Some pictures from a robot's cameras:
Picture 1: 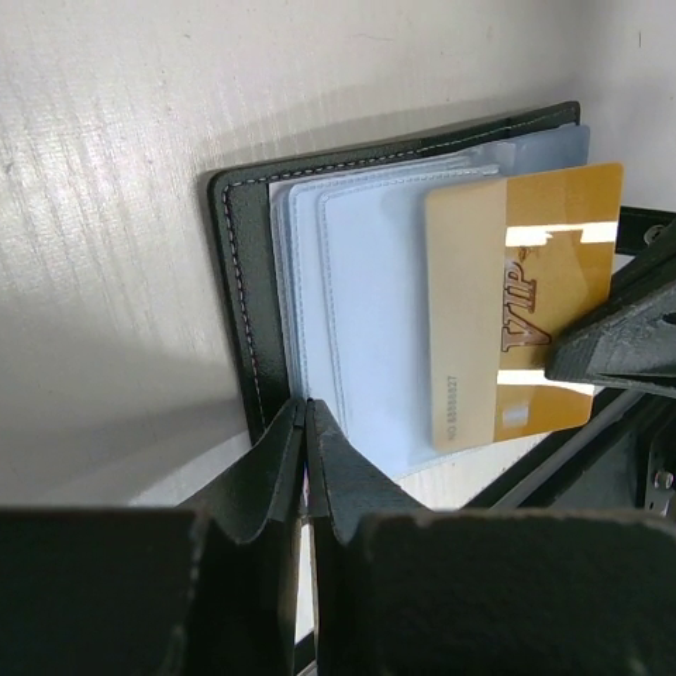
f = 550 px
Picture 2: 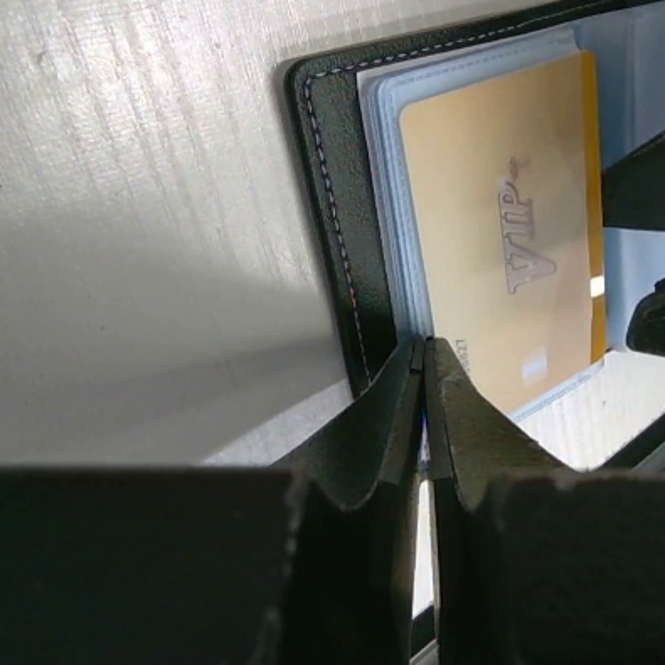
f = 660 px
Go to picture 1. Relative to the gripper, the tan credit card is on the right.
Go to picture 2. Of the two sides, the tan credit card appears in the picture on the right.
